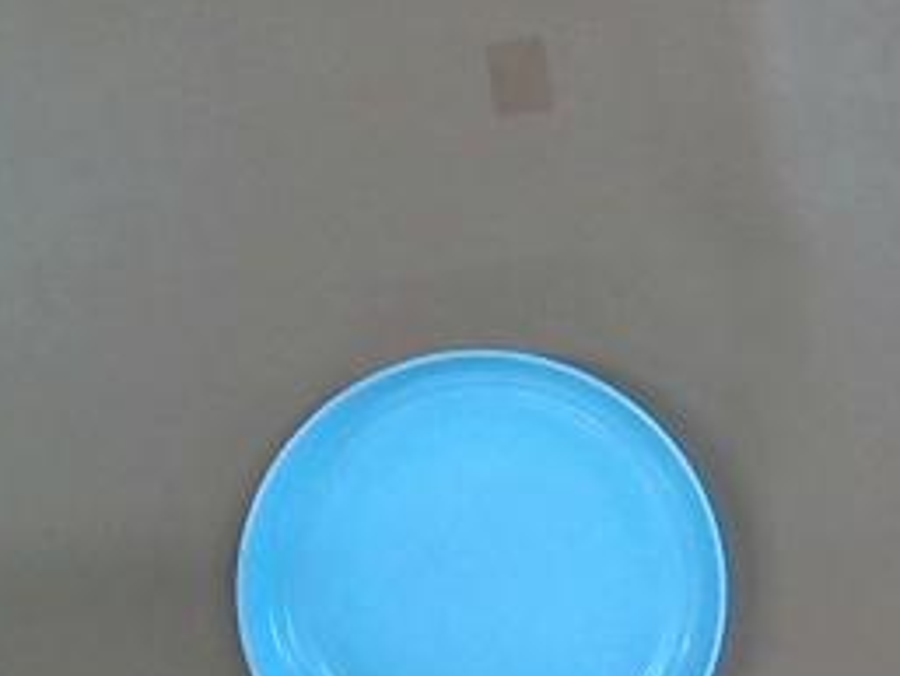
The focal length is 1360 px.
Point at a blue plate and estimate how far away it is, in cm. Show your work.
Pixel: (485, 590)
Edges: (236, 591), (726, 591)
Apparent size = 726 - 236 = 490 px
Real size: about 19.8 cm
Distance from the camera = focal length * real size / apparent size = 1360 * 19.8 / 490 = 55.0 cm
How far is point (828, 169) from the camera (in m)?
0.563
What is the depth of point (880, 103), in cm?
56.2
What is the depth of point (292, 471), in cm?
55.0
